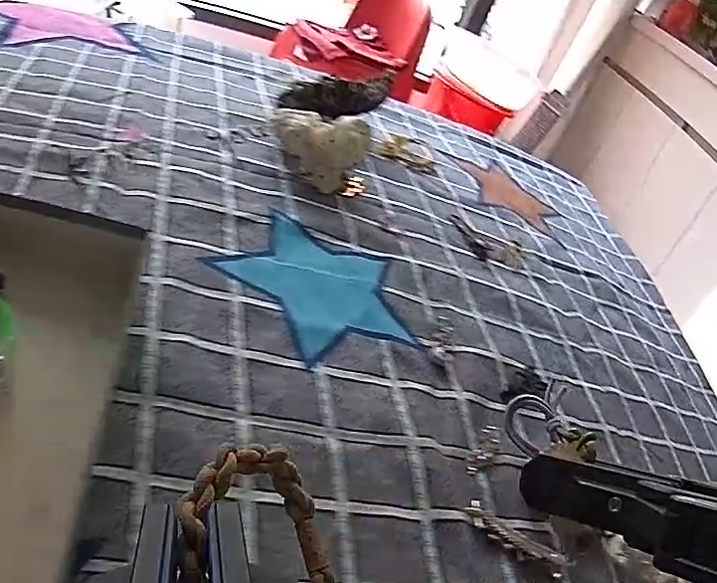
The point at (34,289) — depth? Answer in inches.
10.0
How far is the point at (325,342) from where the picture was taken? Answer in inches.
12.8
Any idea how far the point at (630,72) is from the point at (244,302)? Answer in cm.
216.8
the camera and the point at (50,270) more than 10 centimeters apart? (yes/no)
yes
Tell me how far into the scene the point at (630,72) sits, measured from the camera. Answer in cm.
200.6
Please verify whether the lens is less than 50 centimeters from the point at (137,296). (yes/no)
yes
